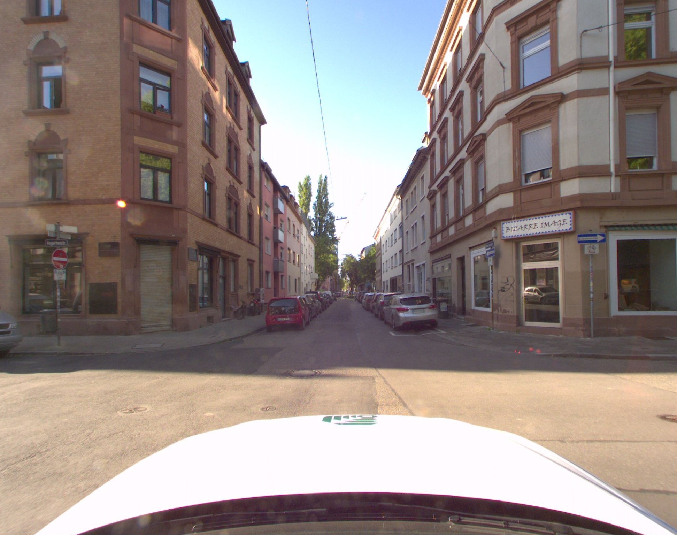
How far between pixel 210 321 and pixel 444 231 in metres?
13.2

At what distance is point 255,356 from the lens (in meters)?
8.05

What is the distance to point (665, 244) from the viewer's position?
10499 mm

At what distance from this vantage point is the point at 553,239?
11023 millimetres

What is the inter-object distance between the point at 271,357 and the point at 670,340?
10693 millimetres

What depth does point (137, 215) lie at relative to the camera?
12.5m

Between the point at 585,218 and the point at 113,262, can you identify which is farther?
the point at 113,262

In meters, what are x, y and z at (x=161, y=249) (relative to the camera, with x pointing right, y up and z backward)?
(-6.73, 0.65, -13.07)

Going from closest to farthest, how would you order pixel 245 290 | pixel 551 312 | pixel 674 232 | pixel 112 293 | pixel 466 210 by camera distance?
pixel 674 232
pixel 112 293
pixel 551 312
pixel 466 210
pixel 245 290

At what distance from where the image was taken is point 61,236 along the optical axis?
10.5 meters

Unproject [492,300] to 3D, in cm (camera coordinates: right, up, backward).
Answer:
(562, -120, -1213)

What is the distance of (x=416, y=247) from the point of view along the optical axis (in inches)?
1050

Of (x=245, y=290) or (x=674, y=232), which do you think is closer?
(x=674, y=232)

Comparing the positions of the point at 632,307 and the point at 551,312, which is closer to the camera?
the point at 632,307

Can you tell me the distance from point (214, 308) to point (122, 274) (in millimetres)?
4926

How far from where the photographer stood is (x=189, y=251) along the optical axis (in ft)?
45.3

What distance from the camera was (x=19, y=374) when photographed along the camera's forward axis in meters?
6.90

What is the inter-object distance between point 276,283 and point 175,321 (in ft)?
61.8

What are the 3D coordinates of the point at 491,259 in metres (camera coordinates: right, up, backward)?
(5.62, 0.28, -12.27)

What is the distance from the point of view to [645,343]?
343 inches

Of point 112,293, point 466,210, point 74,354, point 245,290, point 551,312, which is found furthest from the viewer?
point 245,290

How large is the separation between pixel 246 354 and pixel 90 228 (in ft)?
27.4

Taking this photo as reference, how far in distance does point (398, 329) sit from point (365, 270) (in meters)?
55.8
